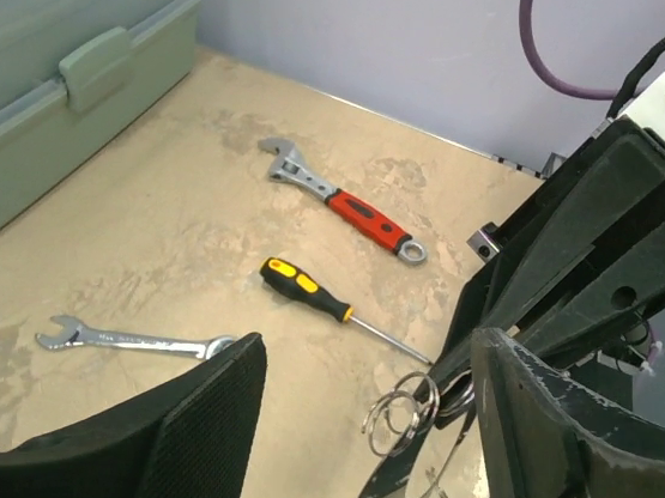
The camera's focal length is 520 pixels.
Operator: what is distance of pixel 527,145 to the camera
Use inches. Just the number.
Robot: 29.2
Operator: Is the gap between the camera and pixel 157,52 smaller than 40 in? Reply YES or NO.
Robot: YES
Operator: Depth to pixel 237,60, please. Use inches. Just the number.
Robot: 31.3
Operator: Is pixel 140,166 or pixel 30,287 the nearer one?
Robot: pixel 30,287
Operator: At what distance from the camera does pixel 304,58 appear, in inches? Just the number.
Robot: 31.8
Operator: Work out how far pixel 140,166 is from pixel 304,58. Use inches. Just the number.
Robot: 12.7
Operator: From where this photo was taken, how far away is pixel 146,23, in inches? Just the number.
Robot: 24.0
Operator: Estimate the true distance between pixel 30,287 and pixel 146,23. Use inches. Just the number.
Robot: 12.4
